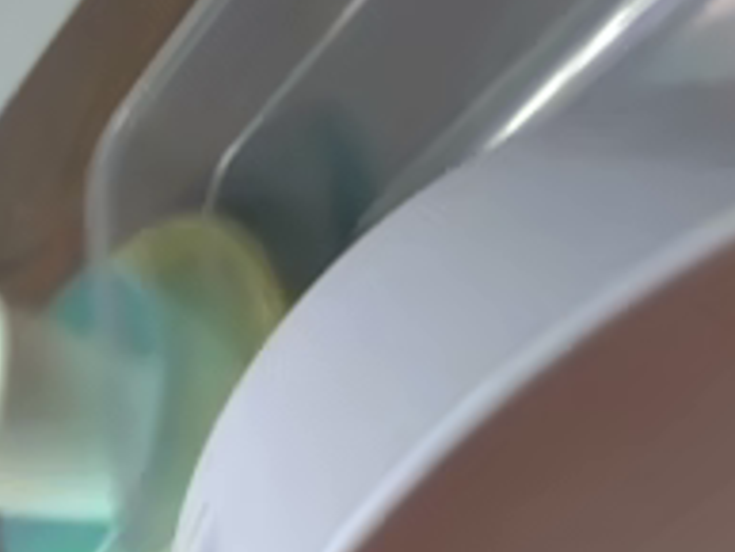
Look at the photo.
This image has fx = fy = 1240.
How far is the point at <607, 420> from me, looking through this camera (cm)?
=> Its depth is about 13.6 centimetres.
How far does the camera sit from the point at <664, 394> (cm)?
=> About 13.7 centimetres from the camera.
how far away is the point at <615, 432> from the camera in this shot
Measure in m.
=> About 0.137 metres from the camera.
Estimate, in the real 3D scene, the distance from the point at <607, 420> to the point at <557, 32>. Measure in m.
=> Straight line: 0.224 metres.
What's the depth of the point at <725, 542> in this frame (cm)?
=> 15.1 centimetres or so.
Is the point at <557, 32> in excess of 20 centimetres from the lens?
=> yes
